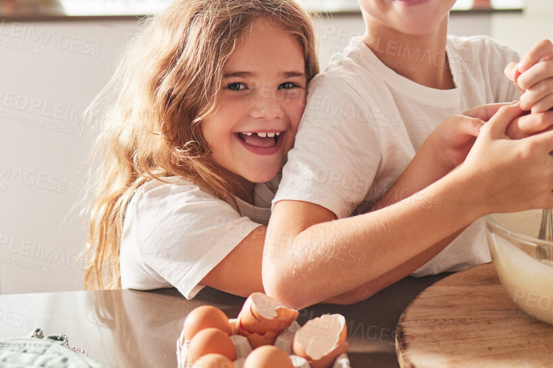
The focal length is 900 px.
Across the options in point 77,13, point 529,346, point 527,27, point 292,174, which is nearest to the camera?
point 529,346

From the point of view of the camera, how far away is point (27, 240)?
2.34m

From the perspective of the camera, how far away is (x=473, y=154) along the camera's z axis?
887mm

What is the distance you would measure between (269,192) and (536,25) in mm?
3398

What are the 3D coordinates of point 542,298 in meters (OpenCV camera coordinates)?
(0.25, 0.11, 0.84)

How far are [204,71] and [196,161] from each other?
114 mm

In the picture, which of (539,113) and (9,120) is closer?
(539,113)

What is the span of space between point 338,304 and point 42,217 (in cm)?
149

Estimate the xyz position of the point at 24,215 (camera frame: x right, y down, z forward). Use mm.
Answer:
(-630, 77, 2315)

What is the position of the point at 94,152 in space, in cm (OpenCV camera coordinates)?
(-28, -5, 144)

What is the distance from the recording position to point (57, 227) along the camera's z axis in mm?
2345

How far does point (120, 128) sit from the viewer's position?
3.97 ft

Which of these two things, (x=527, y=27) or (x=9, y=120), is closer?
(x=9, y=120)

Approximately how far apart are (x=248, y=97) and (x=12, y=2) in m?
1.40

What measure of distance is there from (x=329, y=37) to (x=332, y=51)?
0.11ft

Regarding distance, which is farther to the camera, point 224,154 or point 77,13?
point 77,13

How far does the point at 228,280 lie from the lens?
100 centimetres

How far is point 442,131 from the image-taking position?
1.01 meters

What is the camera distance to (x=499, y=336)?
0.85 metres

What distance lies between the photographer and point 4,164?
228 cm

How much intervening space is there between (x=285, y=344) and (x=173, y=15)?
51 centimetres

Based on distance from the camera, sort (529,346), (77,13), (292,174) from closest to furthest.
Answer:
(529,346), (292,174), (77,13)

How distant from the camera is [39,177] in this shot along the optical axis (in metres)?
2.30
